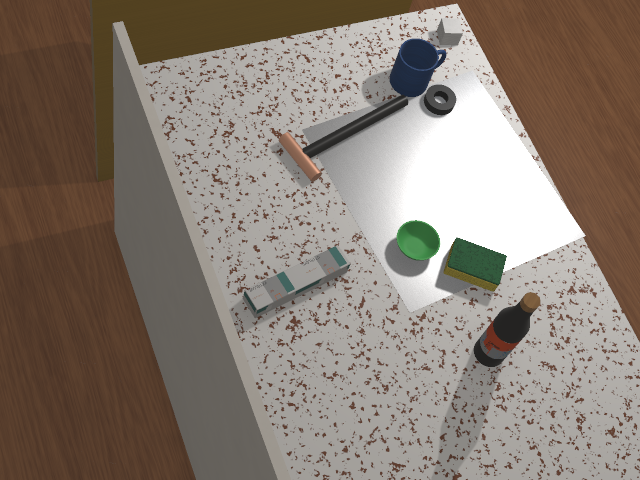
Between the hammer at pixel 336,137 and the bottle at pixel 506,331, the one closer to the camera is the bottle.
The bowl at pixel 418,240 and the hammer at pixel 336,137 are 0.3 metres apart.
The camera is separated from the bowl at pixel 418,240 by 2.0 metres.
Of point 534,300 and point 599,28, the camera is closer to point 534,300.
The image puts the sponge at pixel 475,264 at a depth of 2.0 metres.
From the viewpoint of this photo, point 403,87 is 2.2 metres away.
